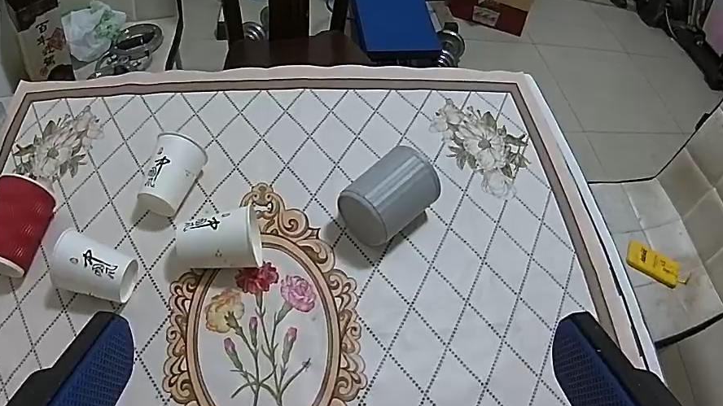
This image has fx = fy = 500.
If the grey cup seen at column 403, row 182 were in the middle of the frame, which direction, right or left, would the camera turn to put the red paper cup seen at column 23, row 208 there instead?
left

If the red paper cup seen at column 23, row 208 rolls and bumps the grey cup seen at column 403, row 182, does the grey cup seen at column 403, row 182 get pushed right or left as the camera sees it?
right

